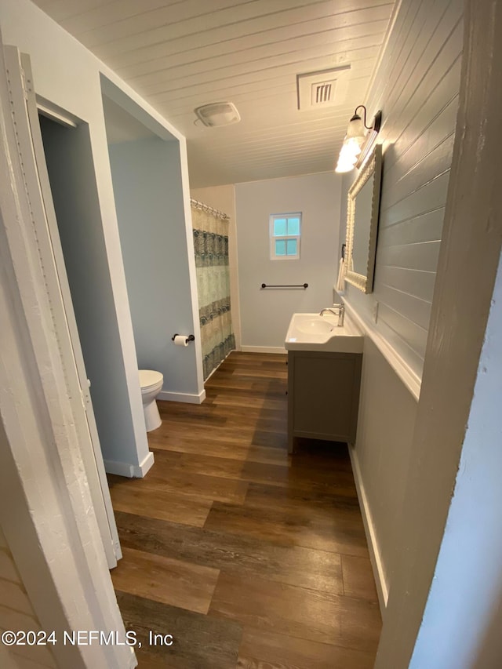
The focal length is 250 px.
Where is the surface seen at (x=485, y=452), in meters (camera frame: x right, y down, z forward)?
(0.36, 0.18, 0.39)

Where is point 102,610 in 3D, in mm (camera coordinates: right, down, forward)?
(-418, 776, 712)

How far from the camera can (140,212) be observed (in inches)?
86.9

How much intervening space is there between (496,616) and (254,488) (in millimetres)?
1240

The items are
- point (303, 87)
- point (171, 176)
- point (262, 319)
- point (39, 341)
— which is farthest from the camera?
point (262, 319)

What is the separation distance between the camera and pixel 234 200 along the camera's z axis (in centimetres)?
342

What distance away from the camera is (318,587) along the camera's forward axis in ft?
3.51

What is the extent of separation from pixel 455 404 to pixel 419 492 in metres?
0.25

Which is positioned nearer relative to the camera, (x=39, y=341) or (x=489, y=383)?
(x=489, y=383)

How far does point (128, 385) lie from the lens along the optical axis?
4.95 feet

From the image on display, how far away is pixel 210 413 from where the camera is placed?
2.37 m

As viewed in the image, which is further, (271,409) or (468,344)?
(271,409)

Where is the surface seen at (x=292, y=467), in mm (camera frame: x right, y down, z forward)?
(286, 903, 1726)

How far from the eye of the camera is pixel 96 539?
0.69 meters

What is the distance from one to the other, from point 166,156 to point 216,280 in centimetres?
133

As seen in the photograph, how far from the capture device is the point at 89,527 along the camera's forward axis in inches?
26.0

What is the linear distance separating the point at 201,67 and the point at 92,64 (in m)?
0.52

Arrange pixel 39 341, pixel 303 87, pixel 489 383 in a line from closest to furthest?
1. pixel 489 383
2. pixel 39 341
3. pixel 303 87

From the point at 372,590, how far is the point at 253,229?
3.49 metres

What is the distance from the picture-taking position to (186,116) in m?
1.77

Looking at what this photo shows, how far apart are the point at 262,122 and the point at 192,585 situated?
276 cm

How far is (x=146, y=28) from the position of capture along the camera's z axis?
1.12 metres
